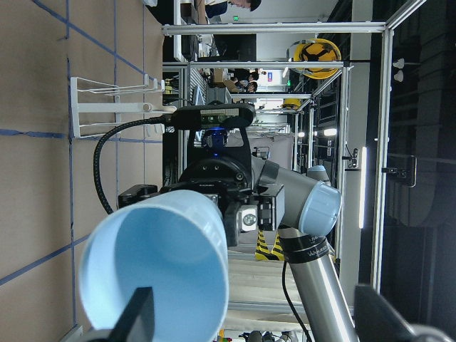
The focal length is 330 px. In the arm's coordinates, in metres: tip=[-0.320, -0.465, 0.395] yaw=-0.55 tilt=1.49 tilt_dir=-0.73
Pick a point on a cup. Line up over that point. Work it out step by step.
Cup: pixel (153, 263)
Where the gripper would land: (88, 283)
Offset right in the image ≈ 0.050 m
Offset up in the image ≈ -0.018 m, after correcting for the viewing angle (in raw pixels, the point is above the landing spot)
Image right, in the arm's axes = (cos(yaw), sin(yaw)) = (cos(-0.55), sin(-0.55)) = (0.853, -0.523)
Image up, in the arm's axes = (-sin(yaw), cos(yaw)) = (0.523, 0.853)
Move = offset right · image right + offset up · image up = 0.050 · (0.853, -0.523) + (-0.018) · (0.523, 0.853) = (0.033, -0.042) m
Goal = tip + move = (-0.320, -0.465) + (0.033, -0.042) = (-0.287, -0.507) m
Length of the move = √(0.033² + (-0.042)²) = 0.053 m
Lined up before the move (within 0.02 m)? 0.053 ≥ 0.02, so no
